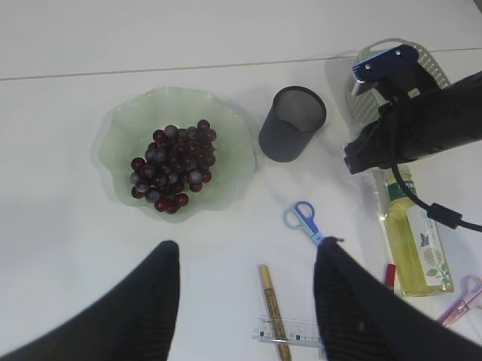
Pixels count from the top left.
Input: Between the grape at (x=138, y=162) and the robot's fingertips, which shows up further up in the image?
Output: the grape at (x=138, y=162)
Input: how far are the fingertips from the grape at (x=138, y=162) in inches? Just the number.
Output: 15.5
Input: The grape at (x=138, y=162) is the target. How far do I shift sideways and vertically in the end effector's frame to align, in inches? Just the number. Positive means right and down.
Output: -5.5, 3.8
